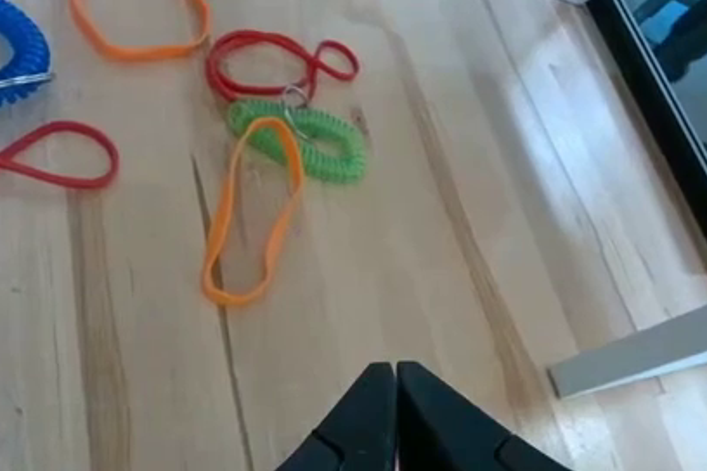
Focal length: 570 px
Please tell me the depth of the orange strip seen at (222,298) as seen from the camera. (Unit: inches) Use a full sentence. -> The depth of the orange strip seen at (222,298) is 7.5 inches.
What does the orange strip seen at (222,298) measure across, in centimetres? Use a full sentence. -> For the orange strip seen at (222,298), the width is 2.8 centimetres.
